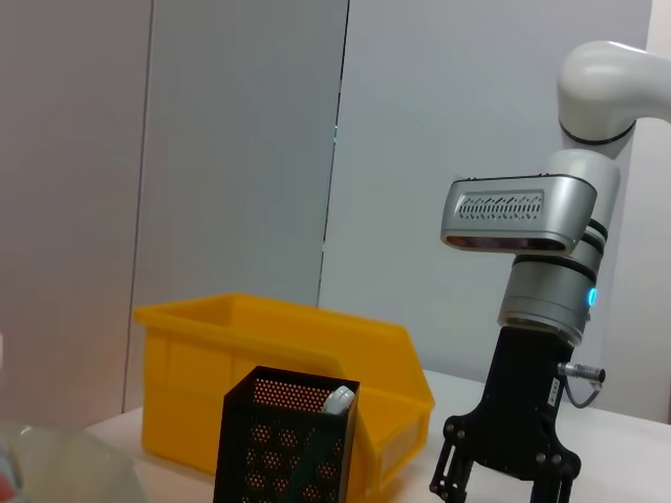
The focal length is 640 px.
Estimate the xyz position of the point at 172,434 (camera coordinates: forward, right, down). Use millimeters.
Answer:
(514, -124, 144)

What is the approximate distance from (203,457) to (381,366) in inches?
6.56

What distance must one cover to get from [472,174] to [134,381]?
0.526m

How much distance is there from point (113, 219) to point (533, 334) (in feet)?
1.212

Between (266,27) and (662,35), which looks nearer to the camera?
(266,27)

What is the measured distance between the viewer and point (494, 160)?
87.8 centimetres

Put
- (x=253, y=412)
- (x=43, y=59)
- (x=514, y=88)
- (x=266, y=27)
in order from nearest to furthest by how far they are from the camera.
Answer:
(x=253, y=412), (x=43, y=59), (x=266, y=27), (x=514, y=88)

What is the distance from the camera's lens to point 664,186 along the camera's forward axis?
2375mm

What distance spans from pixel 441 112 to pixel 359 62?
0.149m

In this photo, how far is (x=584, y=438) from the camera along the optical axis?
68.2 cm

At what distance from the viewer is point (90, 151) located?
539mm

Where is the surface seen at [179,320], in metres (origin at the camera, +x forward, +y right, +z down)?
(0.494, -0.114, 0.051)

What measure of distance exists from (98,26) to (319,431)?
38.2cm

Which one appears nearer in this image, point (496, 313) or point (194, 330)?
point (194, 330)

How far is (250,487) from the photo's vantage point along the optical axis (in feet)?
1.190

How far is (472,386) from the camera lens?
0.834 m

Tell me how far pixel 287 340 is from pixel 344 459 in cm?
24.3

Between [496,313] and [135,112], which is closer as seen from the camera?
[135,112]

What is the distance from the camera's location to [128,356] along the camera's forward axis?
611 millimetres

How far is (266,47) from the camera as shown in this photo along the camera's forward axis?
2.510 ft

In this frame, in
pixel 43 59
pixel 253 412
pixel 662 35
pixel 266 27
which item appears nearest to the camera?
pixel 253 412

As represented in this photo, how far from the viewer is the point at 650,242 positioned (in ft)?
7.962

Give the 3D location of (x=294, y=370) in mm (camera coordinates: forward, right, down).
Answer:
(456, -24, 83)
